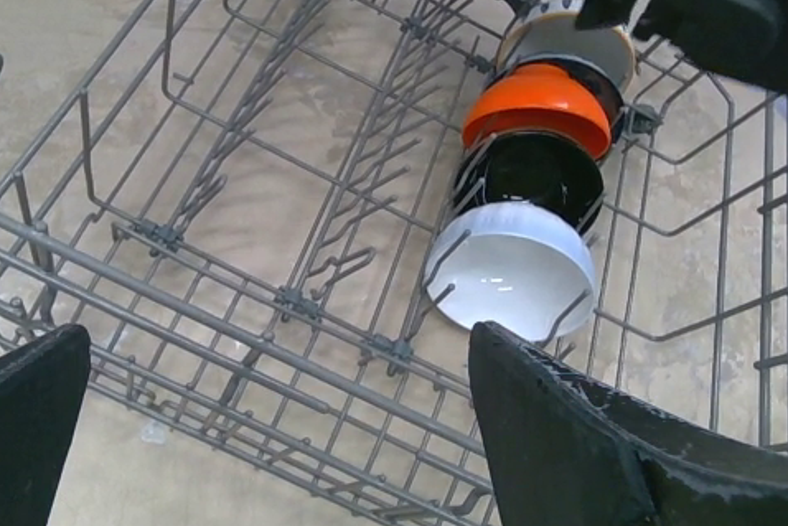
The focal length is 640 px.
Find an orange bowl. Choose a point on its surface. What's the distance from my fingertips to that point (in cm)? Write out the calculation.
Where the fingertips would meet: pixel (277, 338), depth ≈ 14.8 cm
Orange bowl: pixel (538, 99), depth ≈ 46.7 cm
Ahead = object depth - fingertip depth = 46.7 - 14.8 = 31.9 cm
Right of the fingertips ≈ 17.2 cm
Down from the fingertips ≈ -12.0 cm
Straight-line distance = √(ahead² + right² + down²) = √(31.9² + 17.2² + (-12.0)²) = 38.2 cm
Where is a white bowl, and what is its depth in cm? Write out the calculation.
Pixel: (520, 266)
Opposite edges: (430, 251), (596, 287)
Size in the image = √((596 - 430)² + (287 - 251)²) = 170 px
Actual size ≈ 11.4 cm
Depth = focal length · actual size / size in the image = 640 · 11.4 / 170 = 42.9 cm
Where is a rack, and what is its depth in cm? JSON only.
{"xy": [226, 203], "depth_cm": 51.9}
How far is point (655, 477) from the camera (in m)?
0.069
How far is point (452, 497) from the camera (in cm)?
45.9
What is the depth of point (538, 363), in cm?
11.3
